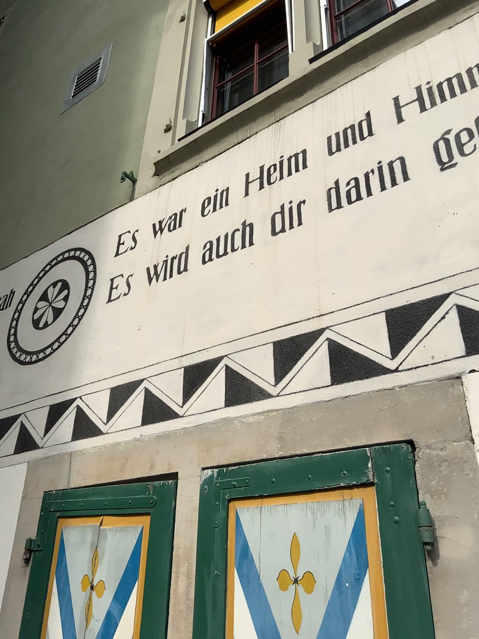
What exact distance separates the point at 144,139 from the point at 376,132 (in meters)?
1.46

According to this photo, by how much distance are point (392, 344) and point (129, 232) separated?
1.55 meters

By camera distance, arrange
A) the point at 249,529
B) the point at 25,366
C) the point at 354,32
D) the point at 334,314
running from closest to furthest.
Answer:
the point at 249,529, the point at 334,314, the point at 354,32, the point at 25,366

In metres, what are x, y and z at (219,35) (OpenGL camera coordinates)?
(-0.12, 1.71, -3.28)

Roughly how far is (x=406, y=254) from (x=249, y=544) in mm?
997

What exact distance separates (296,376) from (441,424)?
1.58ft

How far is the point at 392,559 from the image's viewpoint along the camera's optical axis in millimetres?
1334

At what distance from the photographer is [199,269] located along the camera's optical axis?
2.22m

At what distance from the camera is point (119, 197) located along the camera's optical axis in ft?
9.48

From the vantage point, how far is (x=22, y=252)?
135 inches

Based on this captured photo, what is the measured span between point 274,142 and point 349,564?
1.66 meters

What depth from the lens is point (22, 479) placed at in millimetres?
2314

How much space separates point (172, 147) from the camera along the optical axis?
2.73m

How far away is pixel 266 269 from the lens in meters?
1.99

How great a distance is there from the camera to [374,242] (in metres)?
1.75

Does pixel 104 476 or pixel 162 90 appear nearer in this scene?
pixel 104 476

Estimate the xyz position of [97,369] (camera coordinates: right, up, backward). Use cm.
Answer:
(-62, -25, -233)

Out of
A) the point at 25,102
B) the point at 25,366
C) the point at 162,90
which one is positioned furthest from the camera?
the point at 25,102

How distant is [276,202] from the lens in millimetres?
2111

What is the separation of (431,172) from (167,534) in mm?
1466

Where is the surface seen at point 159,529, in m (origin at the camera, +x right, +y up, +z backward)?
(-0.26, -0.72, -1.78)

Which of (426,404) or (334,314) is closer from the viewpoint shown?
(426,404)

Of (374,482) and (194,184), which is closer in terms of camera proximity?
(374,482)
